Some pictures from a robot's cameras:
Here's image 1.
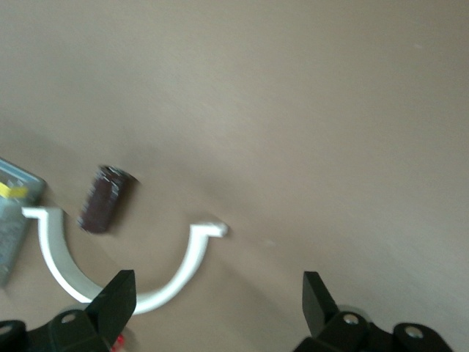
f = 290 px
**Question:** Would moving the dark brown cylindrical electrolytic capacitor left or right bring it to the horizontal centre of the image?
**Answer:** Right.

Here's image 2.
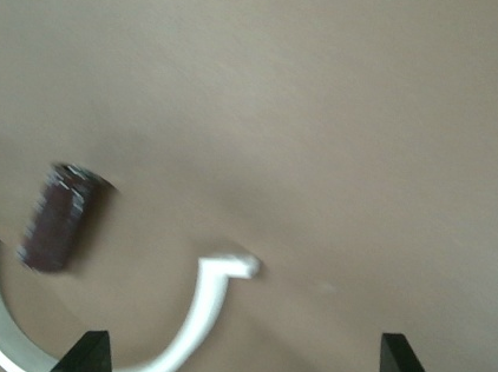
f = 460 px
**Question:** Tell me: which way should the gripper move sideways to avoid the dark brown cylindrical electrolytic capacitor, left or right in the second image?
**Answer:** Right.

